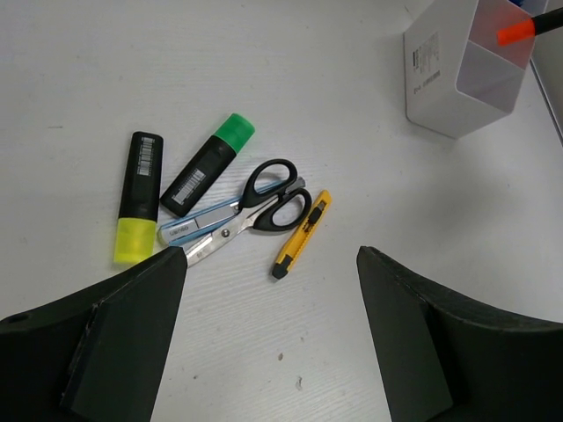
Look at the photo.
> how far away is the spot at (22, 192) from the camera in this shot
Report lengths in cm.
23.9 centimetres
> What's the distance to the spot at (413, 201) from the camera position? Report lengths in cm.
39.0 centimetres
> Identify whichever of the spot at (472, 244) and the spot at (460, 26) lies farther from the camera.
the spot at (472, 244)
